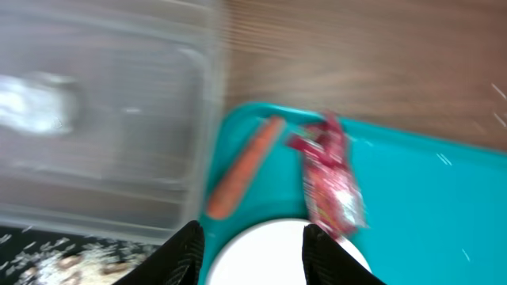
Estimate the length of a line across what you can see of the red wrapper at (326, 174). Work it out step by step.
Physical size: about 12.3 cm
Opposite edges: (312, 125), (344, 234)
Size in pixels = sqrt((344 - 312)^2 + (234 - 125)^2) = 114 px
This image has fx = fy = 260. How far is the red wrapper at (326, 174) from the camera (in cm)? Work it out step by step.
Depth = focal length * physical size / size in pixels = 260 * 12.3 / 114 = 28.1 cm
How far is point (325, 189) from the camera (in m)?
0.274
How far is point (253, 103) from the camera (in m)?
0.272
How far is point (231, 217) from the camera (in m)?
0.294
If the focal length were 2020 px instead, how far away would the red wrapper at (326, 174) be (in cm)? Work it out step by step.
Depth = focal length * physical size / size in pixels = 2020 * 12.3 / 114 = 217.9 cm
